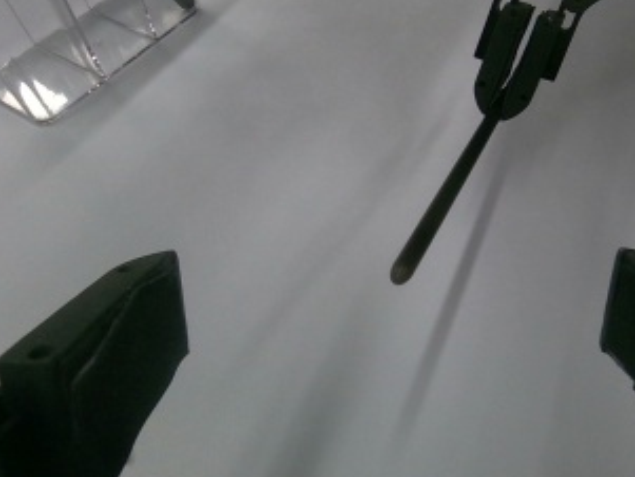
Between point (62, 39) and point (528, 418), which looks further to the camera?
point (62, 39)

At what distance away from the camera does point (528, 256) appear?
0.20 meters

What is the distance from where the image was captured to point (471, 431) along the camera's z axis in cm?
16.6

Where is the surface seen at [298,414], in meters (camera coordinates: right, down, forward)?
(-0.007, 0.066, 0.171)

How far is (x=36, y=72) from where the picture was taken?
229 mm

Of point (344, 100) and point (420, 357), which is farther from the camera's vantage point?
point (344, 100)

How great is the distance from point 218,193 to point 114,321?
15.7cm

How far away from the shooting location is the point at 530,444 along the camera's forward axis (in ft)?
0.54

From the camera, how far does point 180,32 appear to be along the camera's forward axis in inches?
11.30

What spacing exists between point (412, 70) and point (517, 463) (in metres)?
0.21

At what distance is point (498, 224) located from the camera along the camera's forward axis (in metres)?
0.21

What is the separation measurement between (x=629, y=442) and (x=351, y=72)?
0.737ft

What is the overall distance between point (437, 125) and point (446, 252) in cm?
7.9

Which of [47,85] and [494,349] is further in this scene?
[47,85]

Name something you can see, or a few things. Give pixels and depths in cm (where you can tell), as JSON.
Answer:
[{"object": "rod", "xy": [441, 201]}, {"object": "box", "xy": [58, 58], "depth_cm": 23.4}]

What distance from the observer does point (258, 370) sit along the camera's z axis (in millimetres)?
180

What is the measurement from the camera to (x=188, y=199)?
22.2 centimetres

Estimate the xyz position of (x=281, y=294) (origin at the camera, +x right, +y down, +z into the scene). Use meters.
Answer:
(-0.015, 0.024, 0.196)
